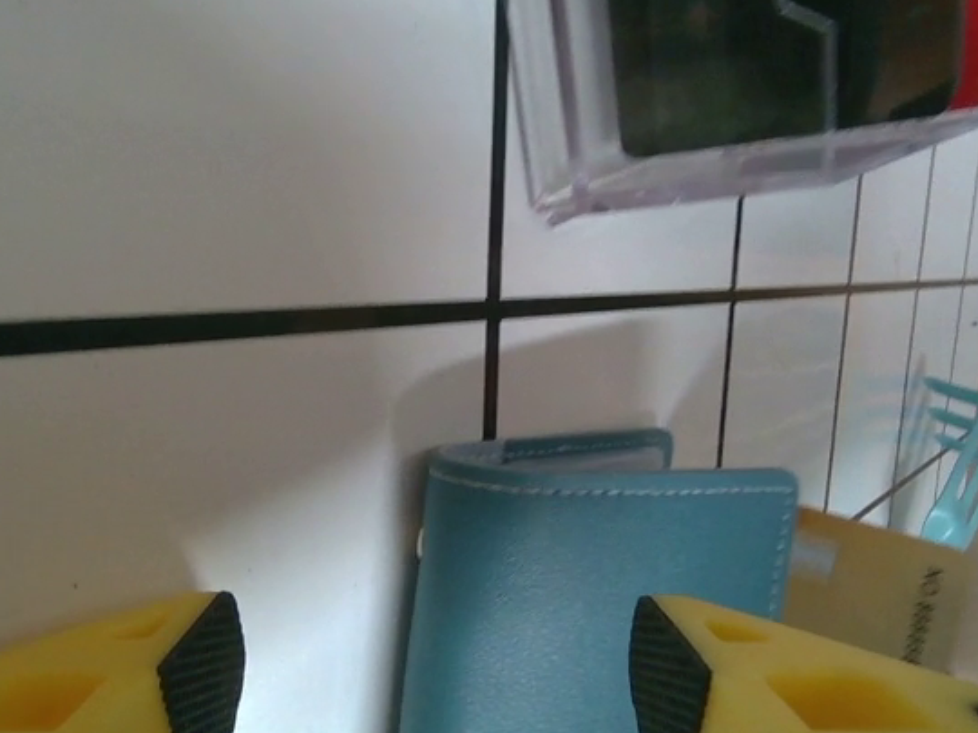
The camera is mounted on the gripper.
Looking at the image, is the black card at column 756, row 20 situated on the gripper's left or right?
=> For the black card at column 756, row 20, it's right.
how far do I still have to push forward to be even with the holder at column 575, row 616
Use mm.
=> Roughly 18 mm ahead of the tips.
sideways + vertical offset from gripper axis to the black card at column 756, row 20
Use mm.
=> Move 52 mm to the right and 71 mm up.
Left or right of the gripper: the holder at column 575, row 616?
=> Looks like right.
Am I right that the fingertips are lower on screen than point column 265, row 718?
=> No.
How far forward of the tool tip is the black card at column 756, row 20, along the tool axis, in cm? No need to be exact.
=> 6 cm in the pointing direction.
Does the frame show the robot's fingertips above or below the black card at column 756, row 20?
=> In the frame, the robot's fingertips are below the black card at column 756, row 20.
